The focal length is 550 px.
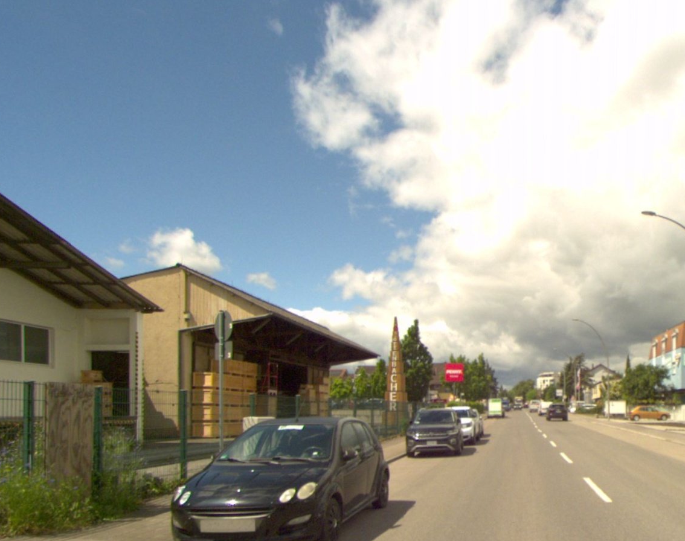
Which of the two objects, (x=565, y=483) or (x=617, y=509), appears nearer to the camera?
(x=617, y=509)

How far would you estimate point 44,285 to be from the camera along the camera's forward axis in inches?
842

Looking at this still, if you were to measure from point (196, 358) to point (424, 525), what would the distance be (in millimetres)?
20575

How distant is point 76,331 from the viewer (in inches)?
889

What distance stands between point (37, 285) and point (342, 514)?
56.6 feet

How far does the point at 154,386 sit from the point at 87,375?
493cm

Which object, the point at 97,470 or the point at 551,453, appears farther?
the point at 551,453

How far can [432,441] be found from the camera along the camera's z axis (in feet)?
53.9

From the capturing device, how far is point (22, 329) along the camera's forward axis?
20.8 meters

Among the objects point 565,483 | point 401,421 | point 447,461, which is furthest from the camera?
point 401,421

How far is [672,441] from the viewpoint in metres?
21.6

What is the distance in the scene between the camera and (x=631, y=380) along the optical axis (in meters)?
57.6

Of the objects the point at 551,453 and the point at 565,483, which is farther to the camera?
the point at 551,453

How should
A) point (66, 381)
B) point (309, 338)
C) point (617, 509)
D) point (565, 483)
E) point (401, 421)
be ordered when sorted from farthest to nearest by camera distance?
point (309, 338), point (401, 421), point (66, 381), point (565, 483), point (617, 509)

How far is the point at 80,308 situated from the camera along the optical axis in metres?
22.6

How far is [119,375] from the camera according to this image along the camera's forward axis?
872 inches

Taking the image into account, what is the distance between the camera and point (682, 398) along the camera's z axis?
193 feet

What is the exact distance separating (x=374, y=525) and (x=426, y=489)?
11.3ft

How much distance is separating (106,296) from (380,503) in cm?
1608

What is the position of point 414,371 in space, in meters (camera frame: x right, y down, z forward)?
(6.00, 8.11, 46.32)

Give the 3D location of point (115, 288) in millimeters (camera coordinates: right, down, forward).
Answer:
(-6820, 882, 21222)

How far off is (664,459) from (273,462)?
1257cm

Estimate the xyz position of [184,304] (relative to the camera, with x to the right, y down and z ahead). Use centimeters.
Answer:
(-643, 177, 2791)
